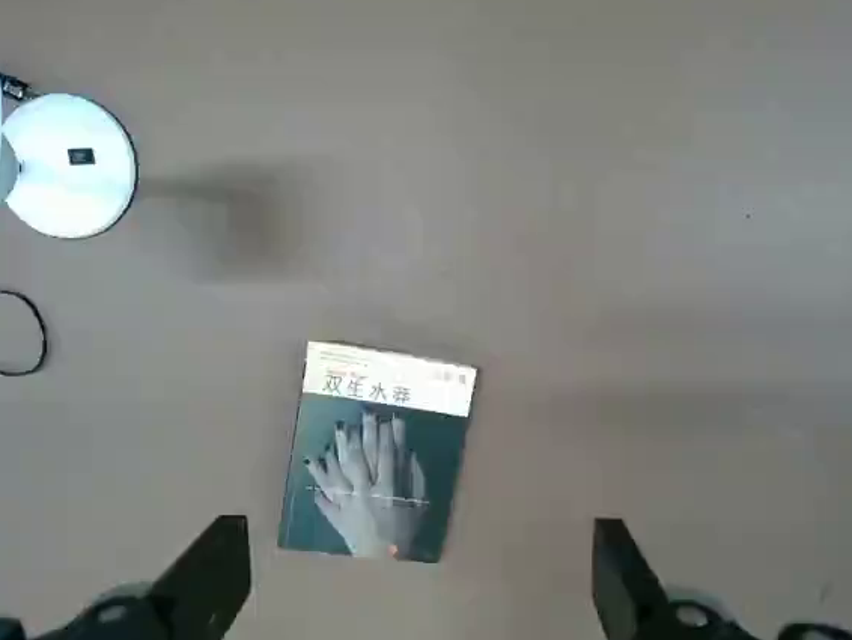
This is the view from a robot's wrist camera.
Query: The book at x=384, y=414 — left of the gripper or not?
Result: Yep
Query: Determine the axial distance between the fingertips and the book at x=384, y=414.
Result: Around 411mm
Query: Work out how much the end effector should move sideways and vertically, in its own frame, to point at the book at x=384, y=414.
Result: 69mm to the left / 79mm down
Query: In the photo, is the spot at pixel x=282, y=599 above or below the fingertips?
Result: Below
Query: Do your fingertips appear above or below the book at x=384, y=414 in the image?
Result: Below
